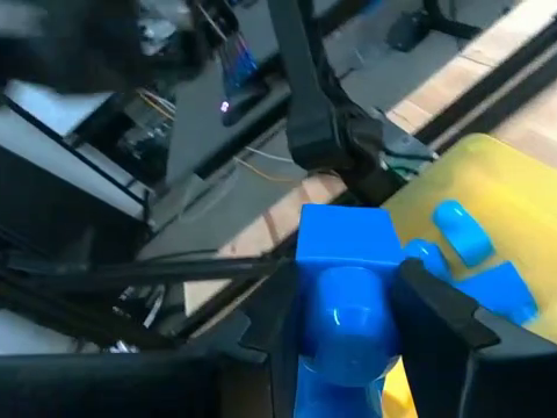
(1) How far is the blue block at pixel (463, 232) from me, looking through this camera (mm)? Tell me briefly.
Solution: From the lens, the blue block at pixel (463, 232) is about 355 millimetres away.
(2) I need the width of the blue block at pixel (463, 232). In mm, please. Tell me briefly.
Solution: The blue block at pixel (463, 232) has a width of 31 millimetres.
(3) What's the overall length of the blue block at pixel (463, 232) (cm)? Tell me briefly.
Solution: The actual length of the blue block at pixel (463, 232) is close to 6.8 centimetres.
